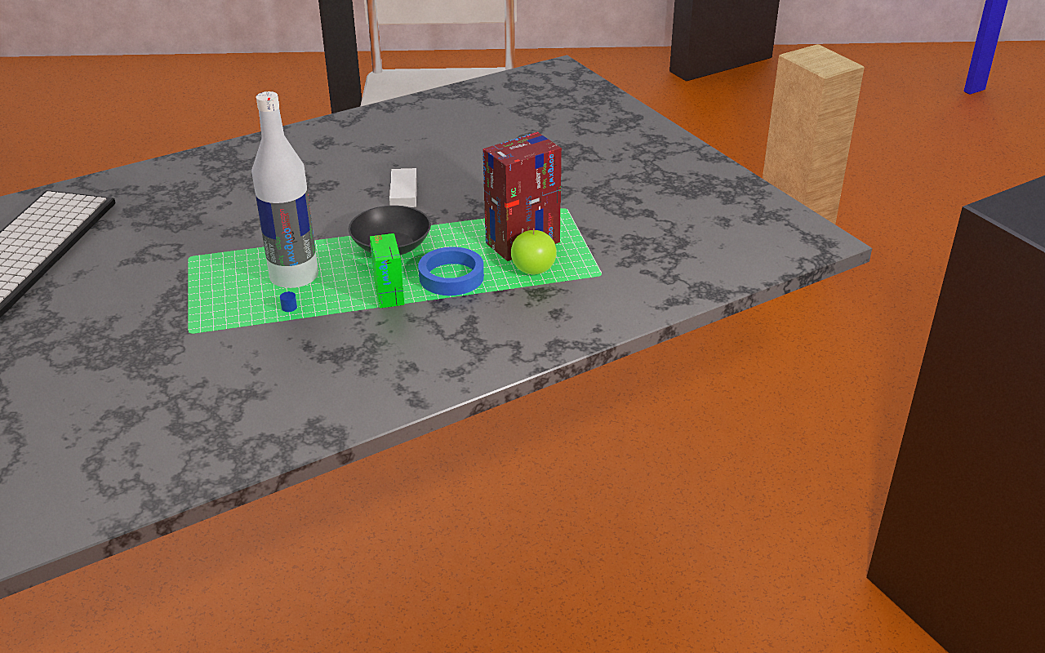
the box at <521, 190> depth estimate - 173 cm
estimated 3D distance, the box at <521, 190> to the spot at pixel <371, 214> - 27 cm
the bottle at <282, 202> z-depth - 165 cm
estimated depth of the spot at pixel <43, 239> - 183 cm
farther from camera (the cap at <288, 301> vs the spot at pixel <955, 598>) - the spot at pixel <955, 598>
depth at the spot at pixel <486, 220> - 181 cm
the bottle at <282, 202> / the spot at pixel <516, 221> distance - 36 cm
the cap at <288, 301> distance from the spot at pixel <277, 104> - 29 cm
